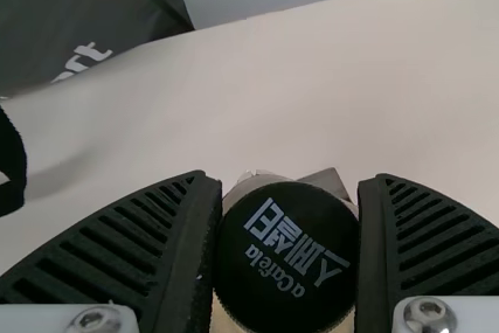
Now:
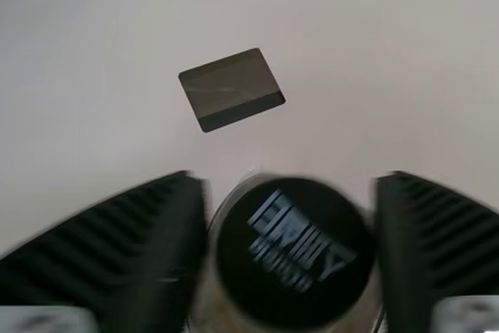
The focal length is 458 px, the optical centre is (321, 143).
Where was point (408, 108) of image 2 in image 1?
hidden
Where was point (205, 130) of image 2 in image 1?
hidden
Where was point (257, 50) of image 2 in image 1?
[332, 169]
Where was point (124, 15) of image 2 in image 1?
[224, 137]
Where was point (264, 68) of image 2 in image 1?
[339, 184]
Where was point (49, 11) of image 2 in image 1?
[165, 133]
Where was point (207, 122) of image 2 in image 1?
hidden
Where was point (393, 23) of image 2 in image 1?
[444, 144]
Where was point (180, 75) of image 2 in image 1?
hidden
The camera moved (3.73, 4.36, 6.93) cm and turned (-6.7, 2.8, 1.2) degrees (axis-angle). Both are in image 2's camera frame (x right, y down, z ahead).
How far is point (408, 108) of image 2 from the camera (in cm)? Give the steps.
In image 1: hidden, so can't triangulate
Depth ~ 33.2 cm
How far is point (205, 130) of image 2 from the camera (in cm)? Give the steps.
In image 1: hidden, so can't triangulate
Depth ~ 30.5 cm
